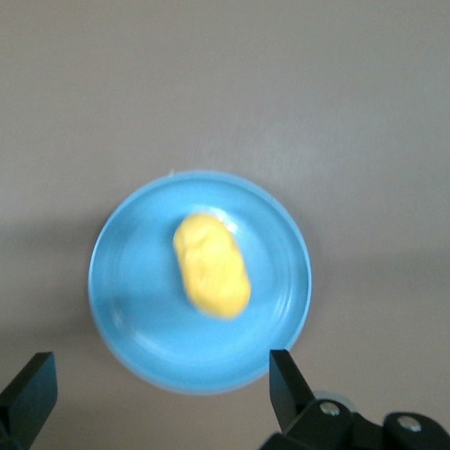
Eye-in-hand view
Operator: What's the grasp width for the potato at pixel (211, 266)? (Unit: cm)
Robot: 5.3 cm.
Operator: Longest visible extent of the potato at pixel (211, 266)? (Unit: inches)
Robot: 3.5 in.
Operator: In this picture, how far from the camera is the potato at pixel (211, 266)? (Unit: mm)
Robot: 298 mm.
